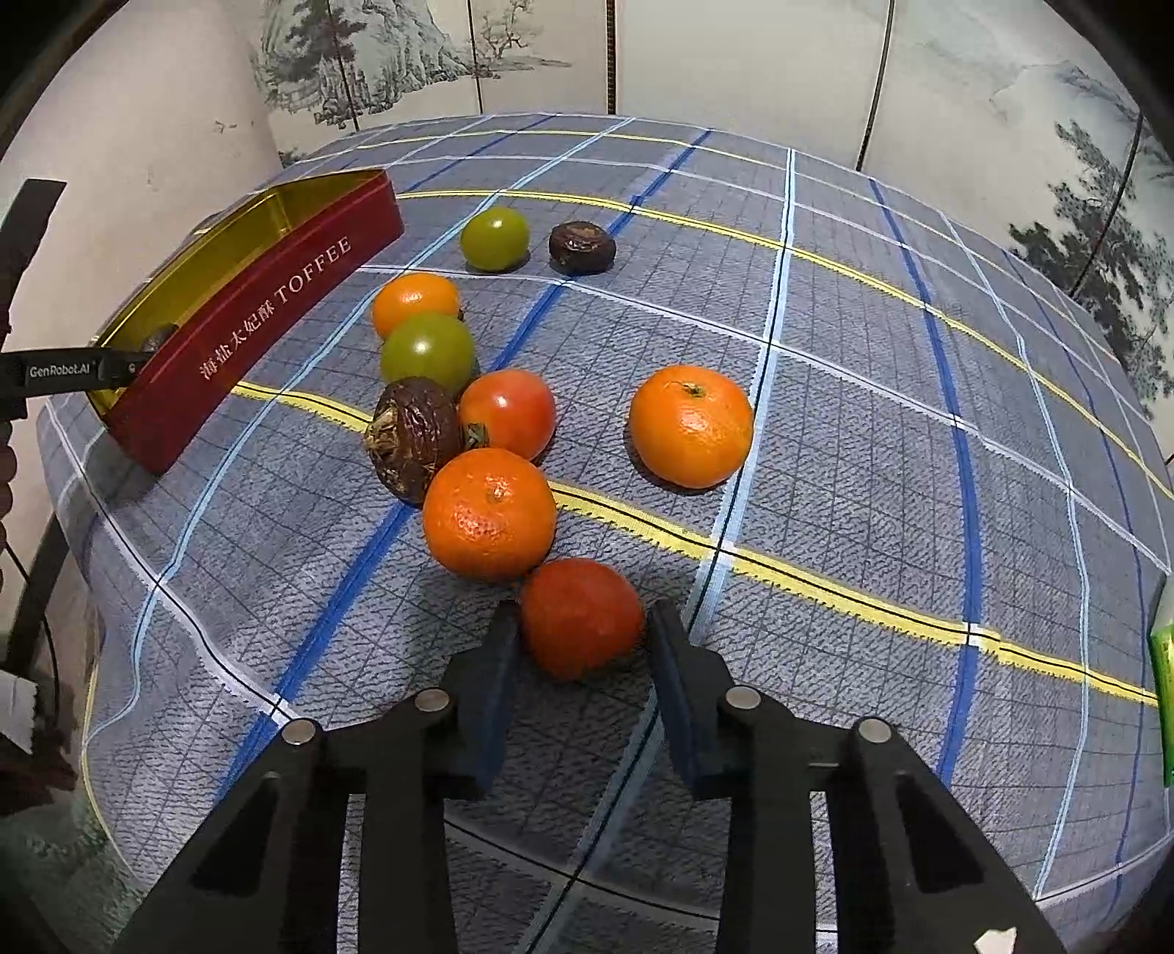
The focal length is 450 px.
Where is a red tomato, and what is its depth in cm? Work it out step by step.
Position in the image: (580, 613)
Endpoints: (552, 560), (604, 667)
Size in the image = sqrt((604 - 552)**2 + (667 - 560)**2) = 119 px
Physical size ~ 3.0 cm
Depth = focal length * physical size / size in the image = 450 * 3.0 / 119 = 11.3 cm
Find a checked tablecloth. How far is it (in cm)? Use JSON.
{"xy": [881, 441], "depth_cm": 15.8}
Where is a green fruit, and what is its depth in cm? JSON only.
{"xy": [494, 239], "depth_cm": 19.8}
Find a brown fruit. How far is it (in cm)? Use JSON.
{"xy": [582, 248], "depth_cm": 19.9}
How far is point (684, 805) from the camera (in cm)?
9.9
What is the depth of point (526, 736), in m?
0.111
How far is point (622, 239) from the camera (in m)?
0.235
